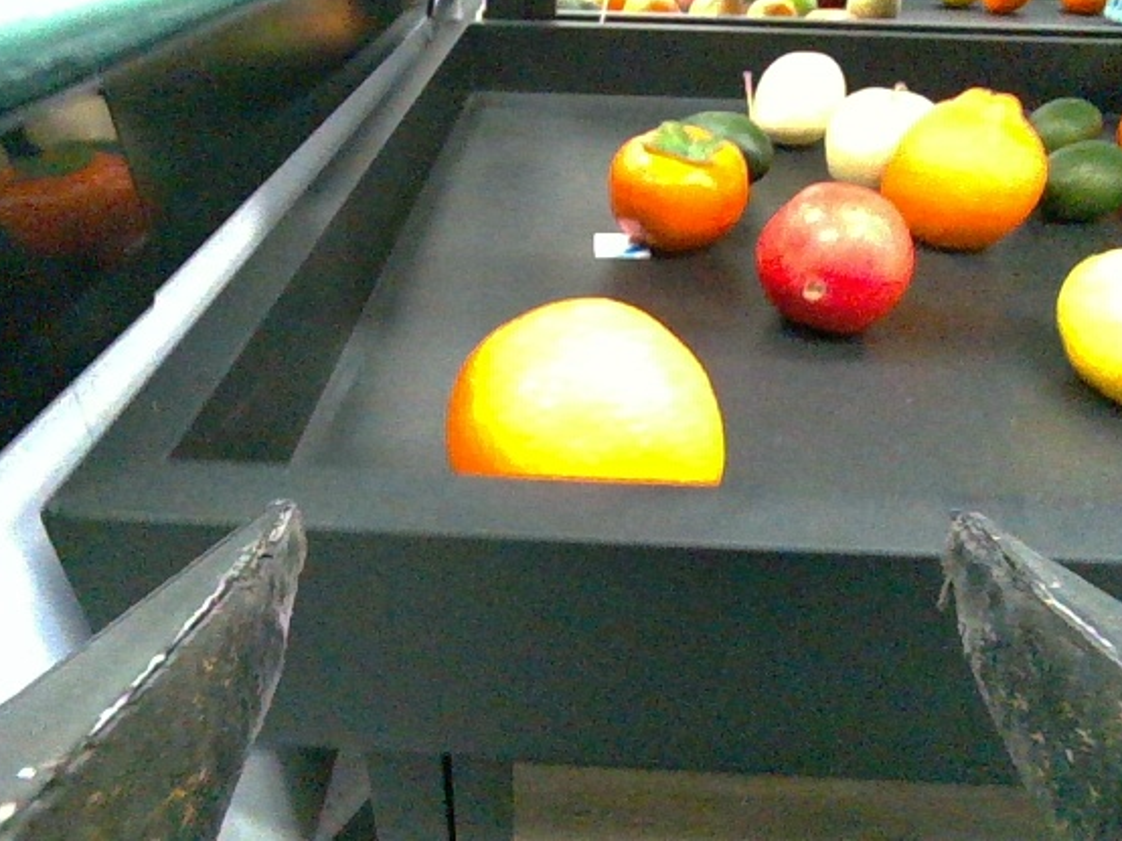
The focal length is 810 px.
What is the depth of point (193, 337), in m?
0.272
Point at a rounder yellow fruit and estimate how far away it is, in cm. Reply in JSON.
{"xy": [580, 390], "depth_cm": 24.5}
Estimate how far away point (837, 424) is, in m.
0.361
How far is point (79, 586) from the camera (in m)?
0.207
